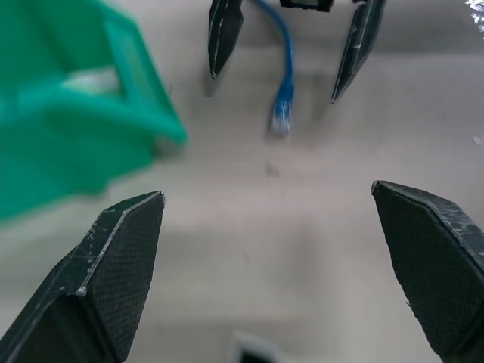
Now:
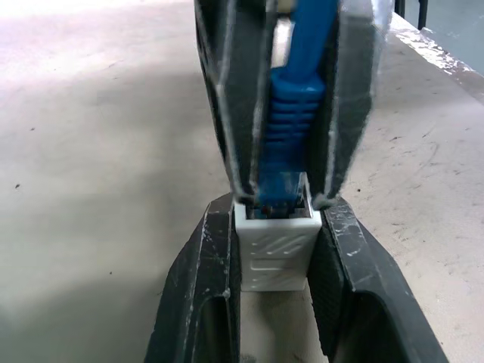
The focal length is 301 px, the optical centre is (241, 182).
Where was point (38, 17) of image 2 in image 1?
out of view
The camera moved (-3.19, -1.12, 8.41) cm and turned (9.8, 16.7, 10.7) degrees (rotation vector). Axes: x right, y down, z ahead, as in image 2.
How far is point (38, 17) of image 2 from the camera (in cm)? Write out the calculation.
In image 1: out of view, so can't triangulate
Estimated depth ≈ 21.5 cm
